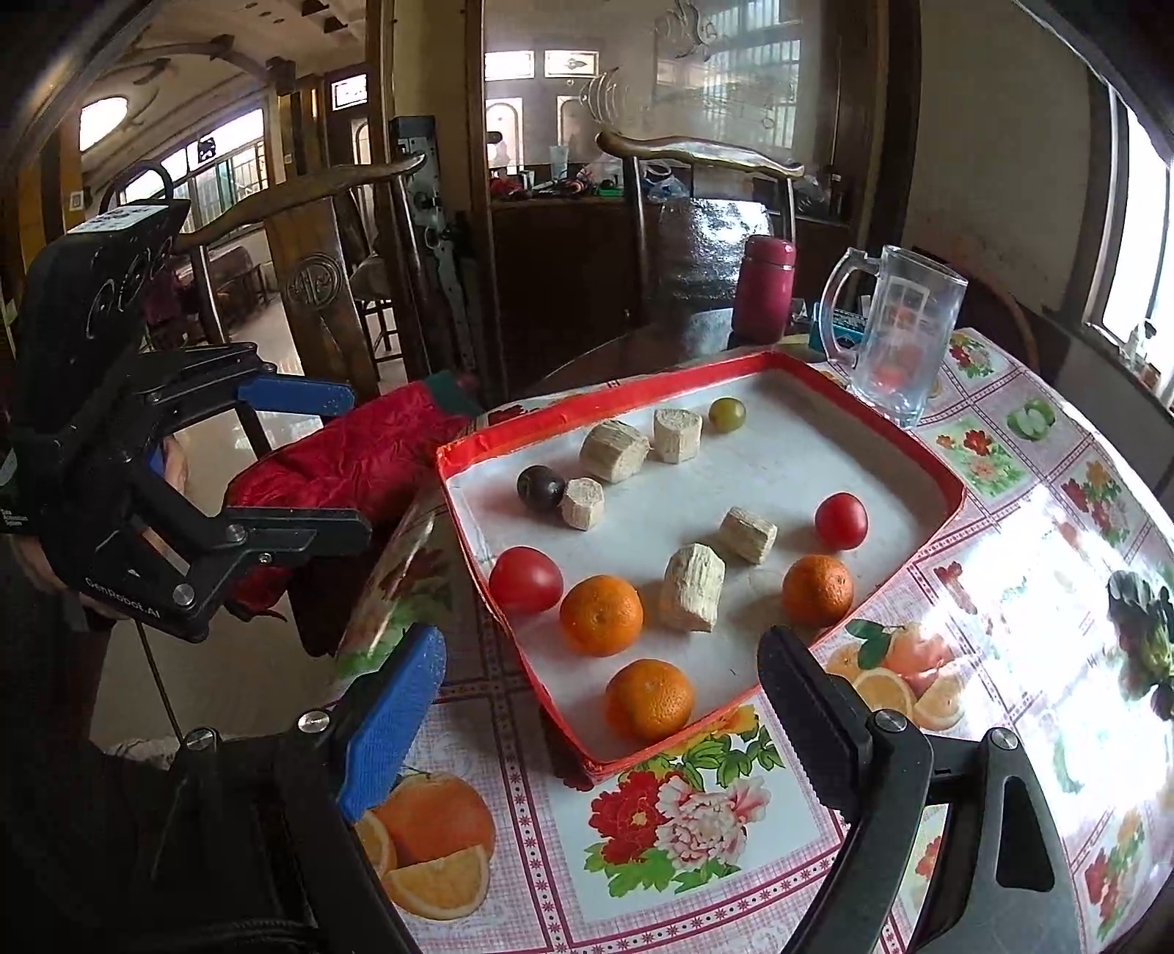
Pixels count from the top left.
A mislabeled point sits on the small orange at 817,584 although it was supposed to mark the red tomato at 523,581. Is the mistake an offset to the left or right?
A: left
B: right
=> B: right
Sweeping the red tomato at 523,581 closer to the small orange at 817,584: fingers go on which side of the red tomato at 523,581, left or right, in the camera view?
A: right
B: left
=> B: left
